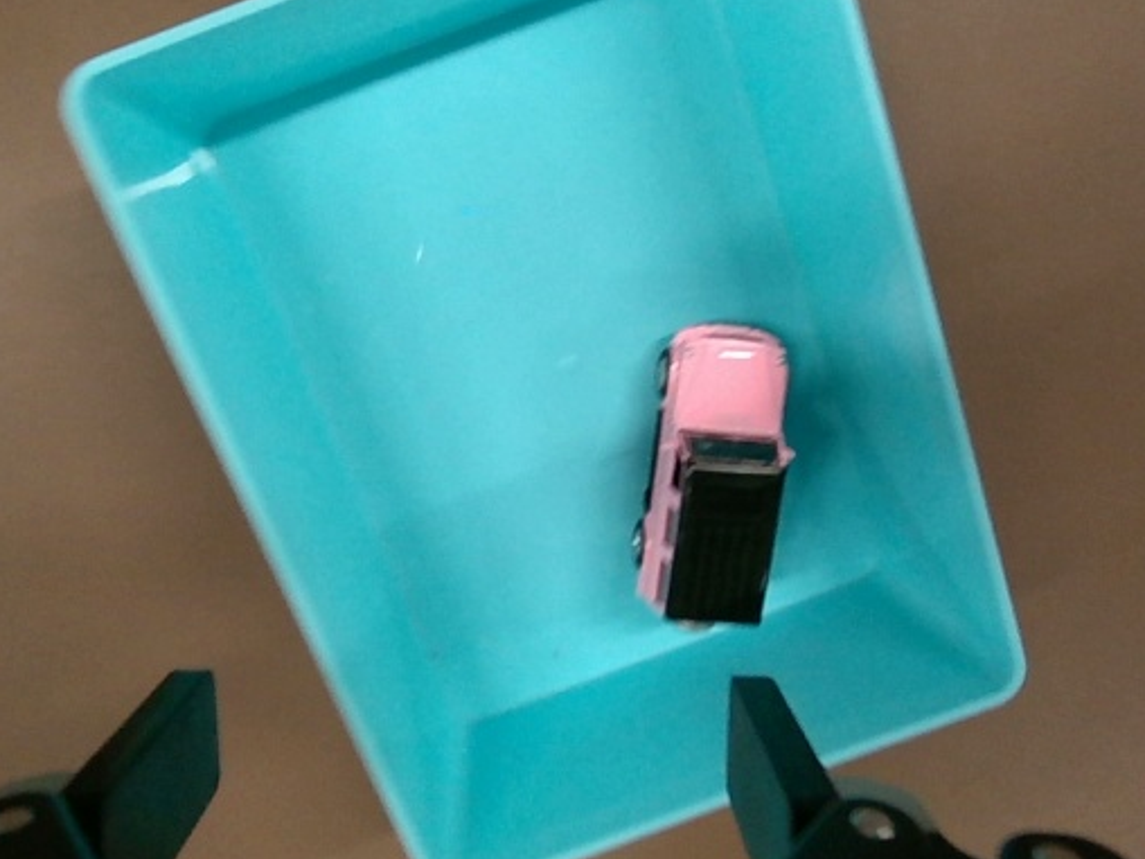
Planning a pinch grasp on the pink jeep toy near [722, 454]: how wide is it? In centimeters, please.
5.4 cm

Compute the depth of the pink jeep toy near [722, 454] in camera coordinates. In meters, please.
0.348 m

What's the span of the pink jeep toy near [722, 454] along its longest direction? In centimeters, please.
12.5 cm

